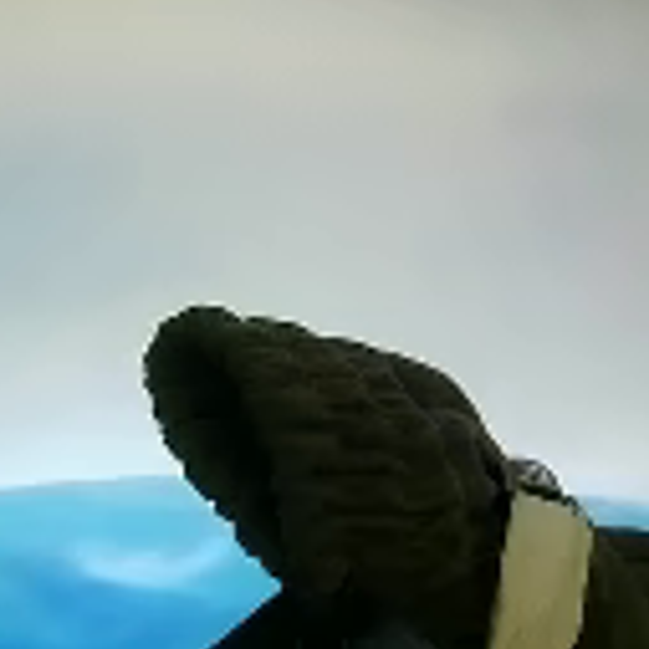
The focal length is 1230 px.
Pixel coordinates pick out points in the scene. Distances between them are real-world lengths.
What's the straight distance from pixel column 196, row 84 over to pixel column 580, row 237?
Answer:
204 mm
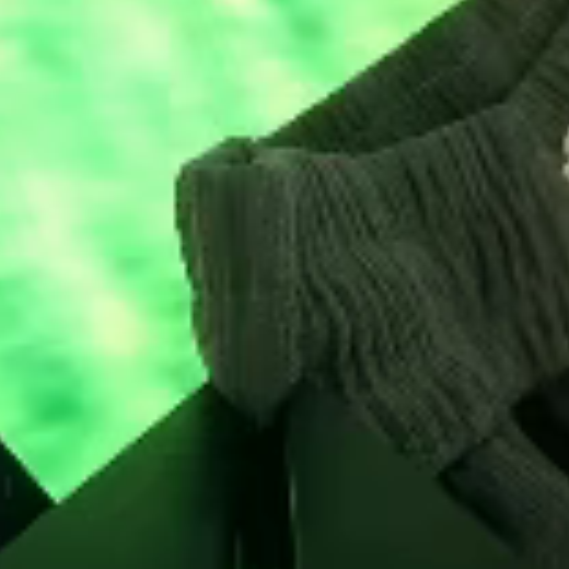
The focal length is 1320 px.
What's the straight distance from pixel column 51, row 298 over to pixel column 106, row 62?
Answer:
62 mm
